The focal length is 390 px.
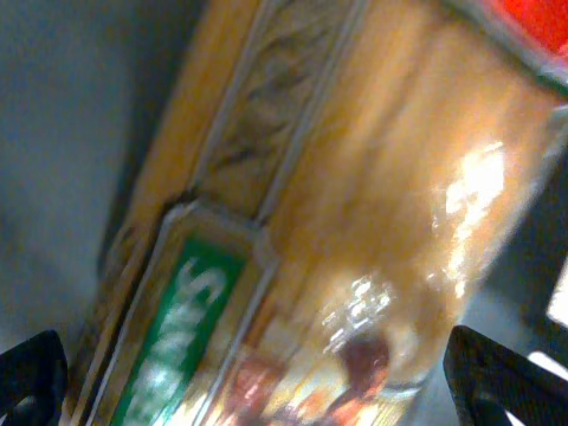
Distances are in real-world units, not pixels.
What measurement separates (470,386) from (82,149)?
11.2 cm

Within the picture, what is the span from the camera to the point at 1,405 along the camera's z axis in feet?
0.23

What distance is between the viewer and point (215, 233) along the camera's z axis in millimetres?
92

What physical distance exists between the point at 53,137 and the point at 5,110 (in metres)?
0.01

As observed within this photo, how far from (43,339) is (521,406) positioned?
0.10m

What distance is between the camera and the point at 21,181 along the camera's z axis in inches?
4.02

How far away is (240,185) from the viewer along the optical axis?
92 mm

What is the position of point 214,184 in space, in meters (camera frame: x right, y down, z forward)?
(-0.017, -0.007, 0.092)

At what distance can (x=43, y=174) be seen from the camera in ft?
0.34

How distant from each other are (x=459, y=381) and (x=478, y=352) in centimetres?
1.0

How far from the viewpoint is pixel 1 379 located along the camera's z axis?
6.9 centimetres

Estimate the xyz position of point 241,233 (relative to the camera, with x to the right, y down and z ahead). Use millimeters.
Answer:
(-10, 5, 93)

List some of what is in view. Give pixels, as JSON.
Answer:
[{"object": "green label", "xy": [182, 326]}]

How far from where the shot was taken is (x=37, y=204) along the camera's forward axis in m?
0.10

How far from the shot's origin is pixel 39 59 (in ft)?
0.31
